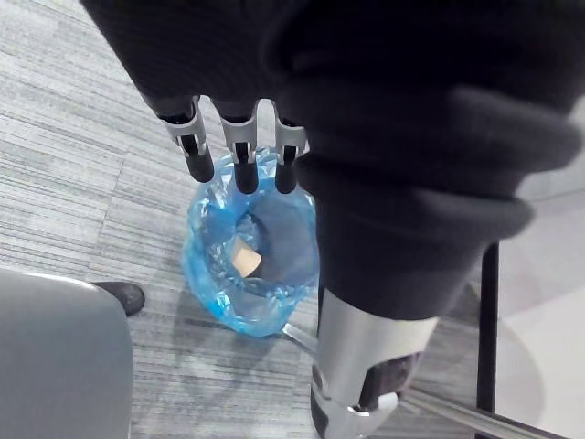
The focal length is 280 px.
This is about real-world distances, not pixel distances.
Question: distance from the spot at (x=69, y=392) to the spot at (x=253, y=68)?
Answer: around 17.5 centimeters

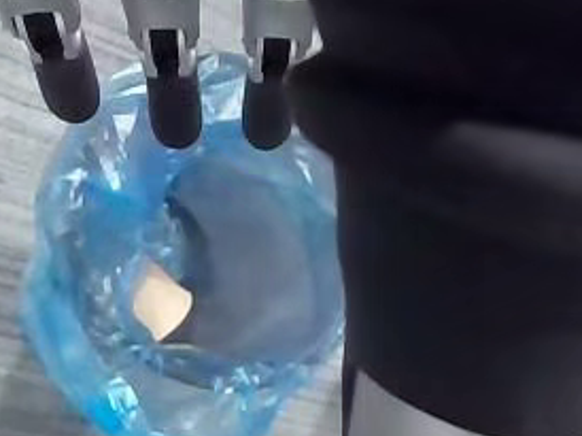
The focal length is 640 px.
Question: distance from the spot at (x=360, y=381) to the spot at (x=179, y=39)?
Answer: around 12.5 centimeters

